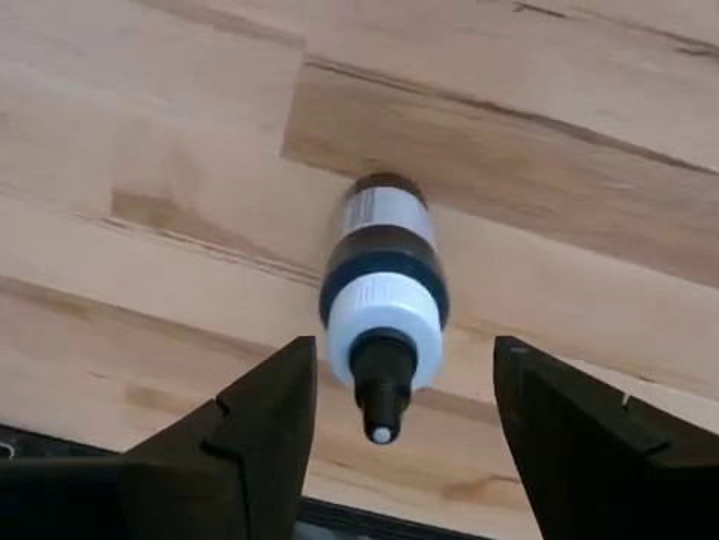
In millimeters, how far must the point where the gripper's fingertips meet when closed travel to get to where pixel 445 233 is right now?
100

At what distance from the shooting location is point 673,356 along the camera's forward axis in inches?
8.73

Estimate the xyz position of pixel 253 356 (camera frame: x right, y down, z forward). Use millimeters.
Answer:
(-50, 41, 231)

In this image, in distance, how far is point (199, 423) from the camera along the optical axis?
0.218ft

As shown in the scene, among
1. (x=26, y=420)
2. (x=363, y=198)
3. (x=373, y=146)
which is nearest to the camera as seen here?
(x=363, y=198)

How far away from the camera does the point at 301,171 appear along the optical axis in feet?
0.628

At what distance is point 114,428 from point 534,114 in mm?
251

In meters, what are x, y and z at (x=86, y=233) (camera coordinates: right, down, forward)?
(-0.116, -0.016, 0.207)

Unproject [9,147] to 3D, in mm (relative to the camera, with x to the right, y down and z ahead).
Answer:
(-139, -48, 192)

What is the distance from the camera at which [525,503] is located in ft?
0.879

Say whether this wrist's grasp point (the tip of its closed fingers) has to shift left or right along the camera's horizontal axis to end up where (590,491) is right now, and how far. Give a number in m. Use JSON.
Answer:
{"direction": "right", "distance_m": 0.021}

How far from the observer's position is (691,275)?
204 mm

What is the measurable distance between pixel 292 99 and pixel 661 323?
18.5cm

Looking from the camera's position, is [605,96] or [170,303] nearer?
[605,96]

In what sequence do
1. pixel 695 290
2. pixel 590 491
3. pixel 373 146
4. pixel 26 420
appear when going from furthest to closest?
pixel 26 420 → pixel 695 290 → pixel 373 146 → pixel 590 491

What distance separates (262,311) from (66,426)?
13.4 cm

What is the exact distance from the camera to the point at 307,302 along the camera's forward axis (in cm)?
21.7

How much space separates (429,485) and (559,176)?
17.6cm

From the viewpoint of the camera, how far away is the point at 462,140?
184mm

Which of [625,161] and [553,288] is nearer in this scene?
[625,161]

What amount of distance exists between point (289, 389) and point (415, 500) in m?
0.223

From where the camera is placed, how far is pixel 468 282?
21.0 centimetres

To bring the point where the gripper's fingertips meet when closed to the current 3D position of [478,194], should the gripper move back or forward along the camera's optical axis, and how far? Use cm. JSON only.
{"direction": "forward", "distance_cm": 8.3}

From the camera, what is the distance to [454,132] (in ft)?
0.598

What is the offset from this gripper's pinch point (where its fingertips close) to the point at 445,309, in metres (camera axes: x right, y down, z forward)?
(0.010, -0.009, 0.014)

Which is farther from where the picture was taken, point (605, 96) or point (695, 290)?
point (695, 290)

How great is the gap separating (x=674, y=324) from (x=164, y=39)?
0.786 ft
